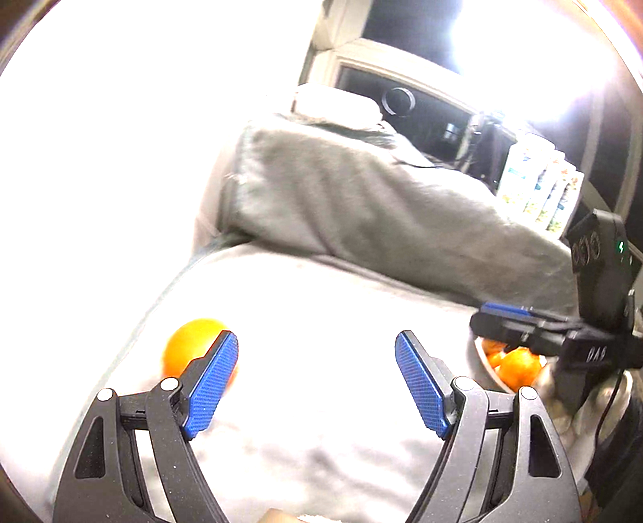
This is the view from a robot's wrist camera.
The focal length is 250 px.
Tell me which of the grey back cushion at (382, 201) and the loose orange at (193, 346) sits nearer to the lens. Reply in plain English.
When the grey back cushion at (382, 201) and the loose orange at (193, 346) are compared by distance to the camera, the closer is the loose orange.
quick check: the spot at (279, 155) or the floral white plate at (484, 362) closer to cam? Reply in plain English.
Weighing the spot at (279, 155) against the floral white plate at (484, 362) for camera distance, the nearer is the floral white plate at (484, 362).
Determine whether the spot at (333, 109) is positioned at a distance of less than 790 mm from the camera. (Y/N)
Y
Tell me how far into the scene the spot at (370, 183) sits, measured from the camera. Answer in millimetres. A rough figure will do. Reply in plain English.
Looking through the camera, the spot at (370, 183) is about 323 mm away.
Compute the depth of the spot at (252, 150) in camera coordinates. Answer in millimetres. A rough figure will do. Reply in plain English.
The distance from the camera to the spot at (252, 150) comes out to 313 mm.
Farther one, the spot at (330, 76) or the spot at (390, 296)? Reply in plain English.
When the spot at (330, 76) and the spot at (390, 296) are compared by camera distance, the farther is the spot at (330, 76).
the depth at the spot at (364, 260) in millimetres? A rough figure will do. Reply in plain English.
The spot at (364, 260) is at a depth of 396 mm.
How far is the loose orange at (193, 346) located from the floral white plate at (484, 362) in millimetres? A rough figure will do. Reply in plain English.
A string stretched from the loose orange at (193, 346) to the floral white plate at (484, 362) would measure 329 mm.
